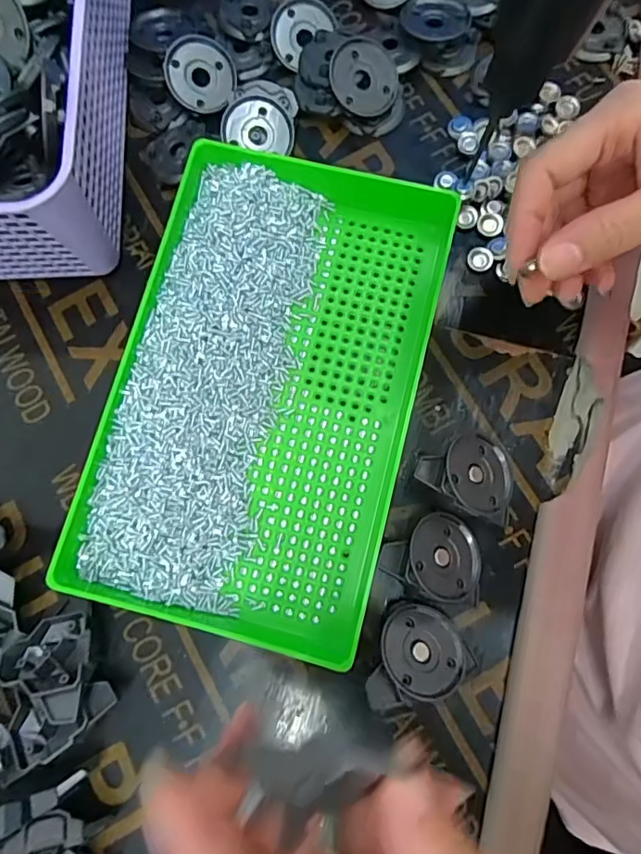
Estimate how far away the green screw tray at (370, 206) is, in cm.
27.7
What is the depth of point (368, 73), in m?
0.310
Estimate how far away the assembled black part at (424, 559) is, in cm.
26.3
